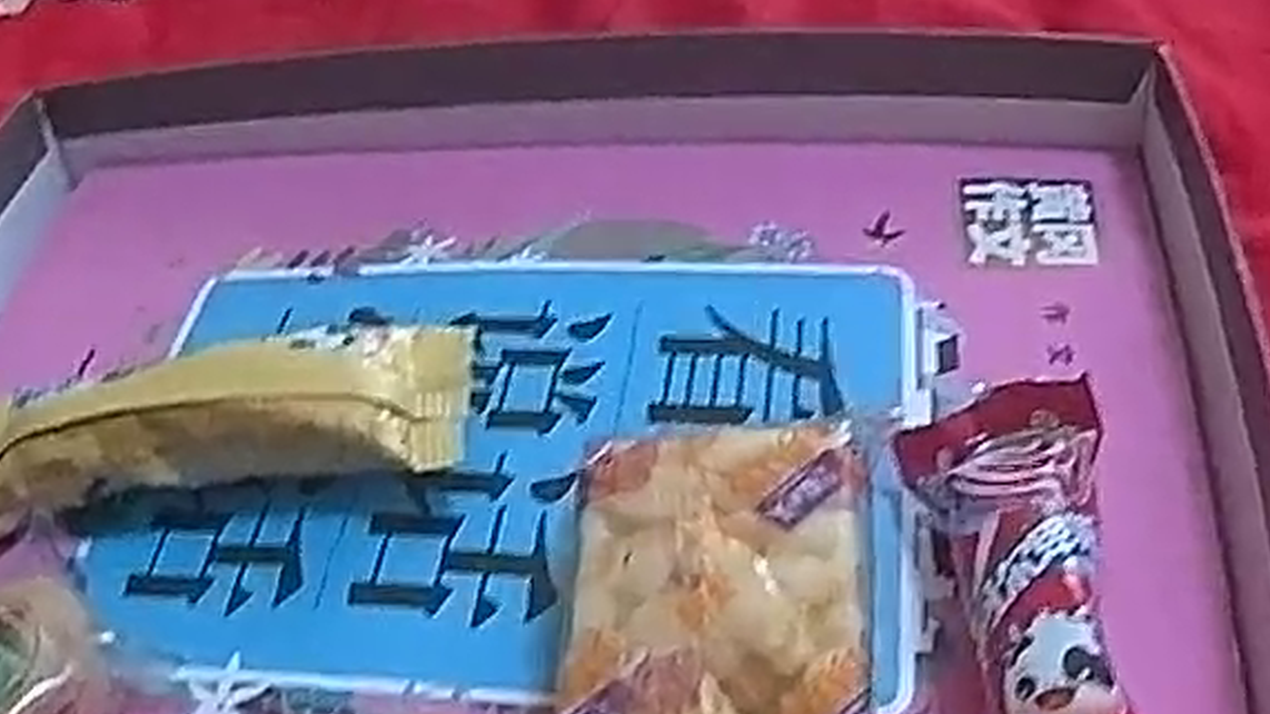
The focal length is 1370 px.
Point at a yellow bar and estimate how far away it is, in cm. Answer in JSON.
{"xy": [212, 437], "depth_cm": 25.5}
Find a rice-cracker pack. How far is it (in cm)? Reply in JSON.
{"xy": [723, 692], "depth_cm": 19.7}
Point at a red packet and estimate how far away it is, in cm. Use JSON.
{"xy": [1046, 681], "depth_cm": 19.1}
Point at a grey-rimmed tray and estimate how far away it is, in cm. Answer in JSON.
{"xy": [1235, 381], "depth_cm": 24.0}
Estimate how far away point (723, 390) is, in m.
0.277
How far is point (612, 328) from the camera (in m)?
0.292
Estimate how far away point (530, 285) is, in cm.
30.4
